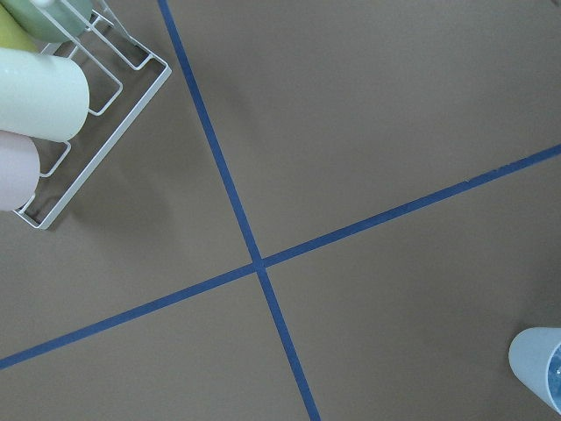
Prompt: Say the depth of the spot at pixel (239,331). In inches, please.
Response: Close to 16.4 inches.

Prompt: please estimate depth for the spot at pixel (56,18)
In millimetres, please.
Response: Maybe 350 millimetres.

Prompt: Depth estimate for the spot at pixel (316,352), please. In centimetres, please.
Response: Close to 41.1 centimetres.

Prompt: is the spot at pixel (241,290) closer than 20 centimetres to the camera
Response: No.

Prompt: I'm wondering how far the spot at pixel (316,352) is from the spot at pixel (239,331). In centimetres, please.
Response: Roughly 8.0 centimetres.

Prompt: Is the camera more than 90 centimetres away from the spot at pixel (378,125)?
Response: No.

